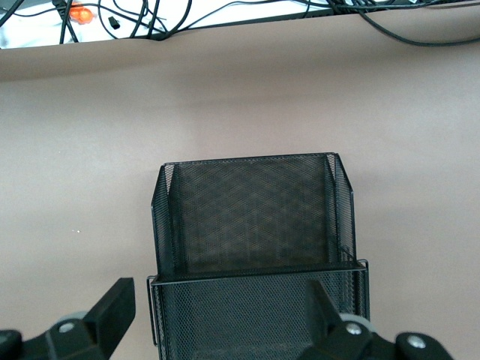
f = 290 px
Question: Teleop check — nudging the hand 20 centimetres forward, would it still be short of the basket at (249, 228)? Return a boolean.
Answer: true

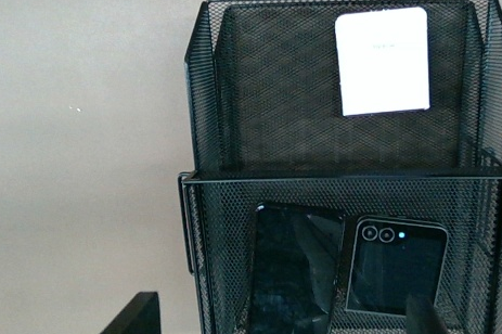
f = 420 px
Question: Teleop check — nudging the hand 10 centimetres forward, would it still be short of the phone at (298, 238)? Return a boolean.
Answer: true

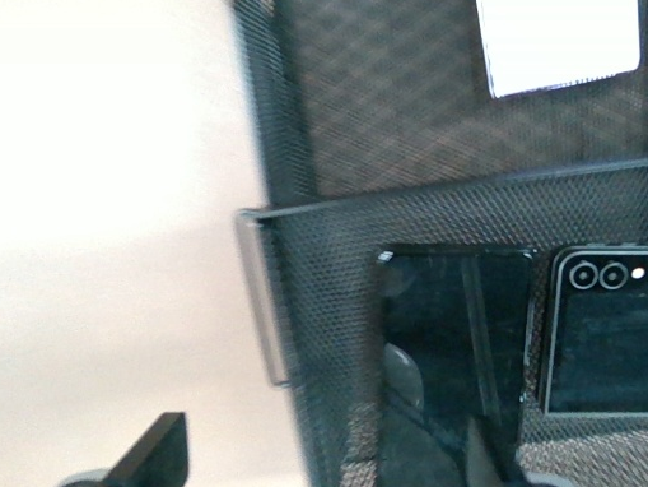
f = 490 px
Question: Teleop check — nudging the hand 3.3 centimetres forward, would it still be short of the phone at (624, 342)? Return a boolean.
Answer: true

